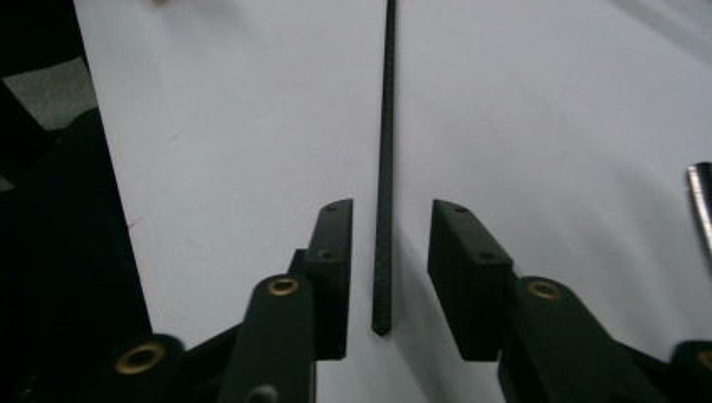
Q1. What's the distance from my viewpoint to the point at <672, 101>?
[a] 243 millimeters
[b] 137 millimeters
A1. b

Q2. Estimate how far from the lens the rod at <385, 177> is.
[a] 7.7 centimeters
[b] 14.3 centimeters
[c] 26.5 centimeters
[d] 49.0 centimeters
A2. b

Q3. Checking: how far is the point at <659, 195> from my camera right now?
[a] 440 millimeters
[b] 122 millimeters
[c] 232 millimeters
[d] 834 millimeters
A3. b

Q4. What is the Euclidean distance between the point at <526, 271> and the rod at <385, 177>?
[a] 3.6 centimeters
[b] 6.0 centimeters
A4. b

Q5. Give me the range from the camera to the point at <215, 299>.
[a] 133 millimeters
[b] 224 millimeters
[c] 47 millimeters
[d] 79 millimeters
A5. a

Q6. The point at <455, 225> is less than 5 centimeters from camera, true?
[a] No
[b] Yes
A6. a

